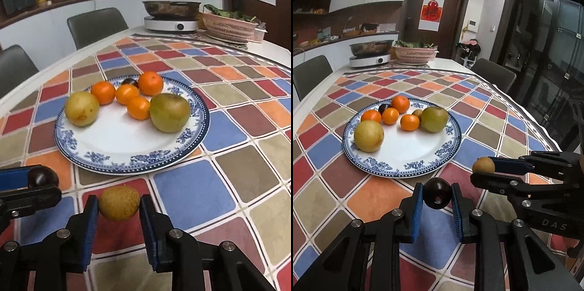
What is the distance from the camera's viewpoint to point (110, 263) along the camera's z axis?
0.406 ft

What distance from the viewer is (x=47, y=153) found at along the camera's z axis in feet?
0.701

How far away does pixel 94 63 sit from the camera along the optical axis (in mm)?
432

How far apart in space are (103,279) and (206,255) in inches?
3.86

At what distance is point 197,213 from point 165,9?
73.8 cm

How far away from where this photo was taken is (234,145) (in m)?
0.208

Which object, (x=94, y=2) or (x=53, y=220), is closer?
(x=53, y=220)

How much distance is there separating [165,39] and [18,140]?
0.578m

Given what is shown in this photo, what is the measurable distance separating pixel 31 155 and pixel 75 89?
0.176 metres

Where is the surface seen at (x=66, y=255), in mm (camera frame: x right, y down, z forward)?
(-32, 47, 61)

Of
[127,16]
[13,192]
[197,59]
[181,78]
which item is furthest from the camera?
[127,16]

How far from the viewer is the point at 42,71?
450 millimetres

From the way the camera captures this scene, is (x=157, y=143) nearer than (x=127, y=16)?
Yes

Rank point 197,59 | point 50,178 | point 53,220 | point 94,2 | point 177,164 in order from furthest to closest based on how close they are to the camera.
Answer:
point 94,2, point 197,59, point 177,164, point 53,220, point 50,178

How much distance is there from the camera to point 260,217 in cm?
14.3

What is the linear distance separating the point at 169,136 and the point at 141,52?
351 mm

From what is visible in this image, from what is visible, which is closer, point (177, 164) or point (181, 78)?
point (177, 164)

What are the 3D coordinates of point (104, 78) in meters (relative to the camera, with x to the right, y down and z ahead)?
(-0.084, -0.144, 0.356)

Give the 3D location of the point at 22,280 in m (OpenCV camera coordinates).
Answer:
(-0.049, 0.057, 0.046)

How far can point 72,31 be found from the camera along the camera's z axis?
2.233 feet

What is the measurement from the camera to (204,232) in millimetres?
140

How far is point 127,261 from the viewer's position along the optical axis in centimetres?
12.5

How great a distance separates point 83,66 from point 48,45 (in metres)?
0.745
